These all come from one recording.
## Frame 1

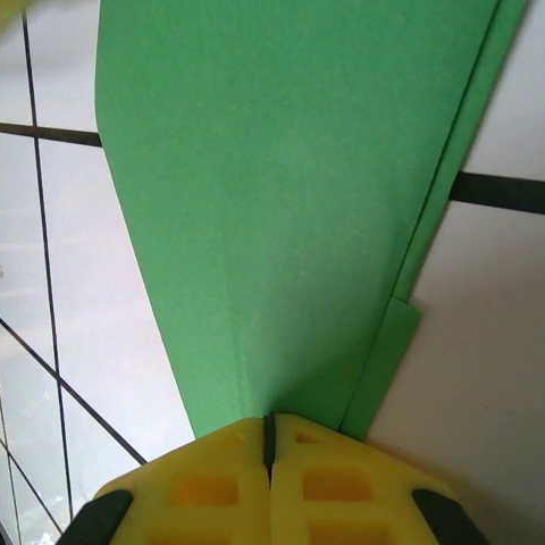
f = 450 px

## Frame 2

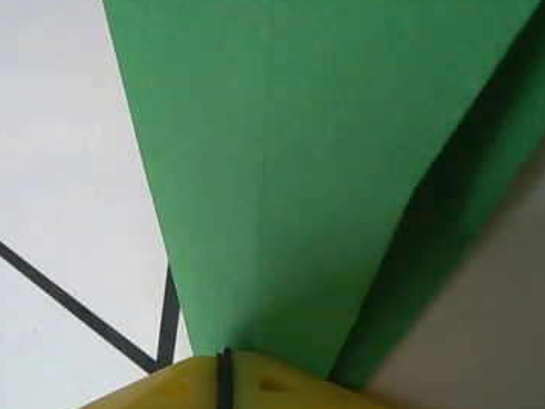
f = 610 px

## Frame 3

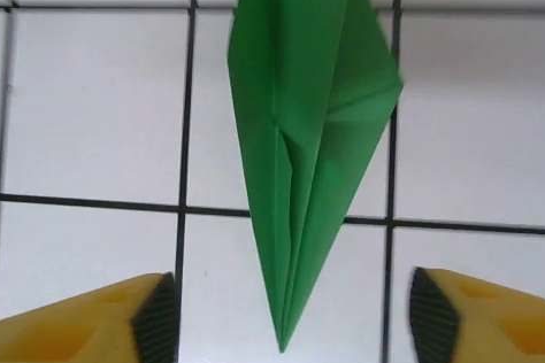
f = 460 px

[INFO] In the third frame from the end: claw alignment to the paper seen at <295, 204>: Right 4 mm, then up 48 mm.
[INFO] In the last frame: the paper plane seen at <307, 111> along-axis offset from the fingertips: 115 mm.
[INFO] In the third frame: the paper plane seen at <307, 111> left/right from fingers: Right 8 mm.
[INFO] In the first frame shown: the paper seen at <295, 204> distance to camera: 80 mm.
